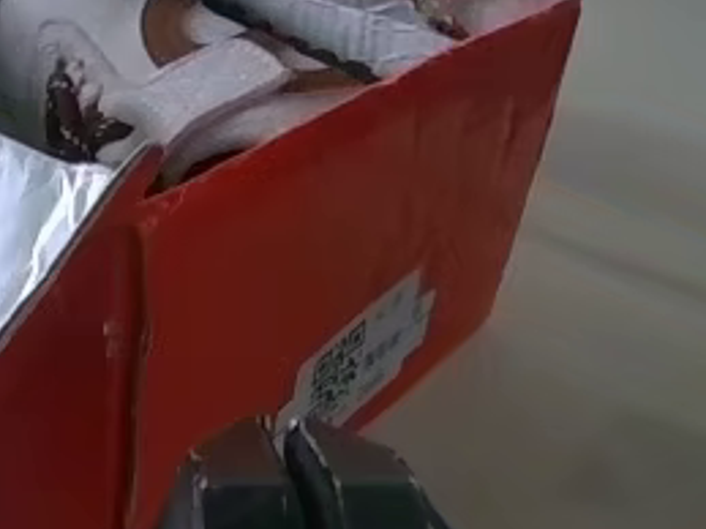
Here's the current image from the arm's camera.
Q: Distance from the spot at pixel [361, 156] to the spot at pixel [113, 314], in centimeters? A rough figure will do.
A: 6 centimeters
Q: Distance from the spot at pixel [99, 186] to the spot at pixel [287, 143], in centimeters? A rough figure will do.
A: 4 centimeters
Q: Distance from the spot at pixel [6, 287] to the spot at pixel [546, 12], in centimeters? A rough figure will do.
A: 15 centimeters
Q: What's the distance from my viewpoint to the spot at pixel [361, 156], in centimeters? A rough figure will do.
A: 18 centimeters
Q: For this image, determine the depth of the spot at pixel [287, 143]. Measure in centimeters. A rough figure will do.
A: 15 centimeters
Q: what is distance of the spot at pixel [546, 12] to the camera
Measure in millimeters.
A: 230 millimeters
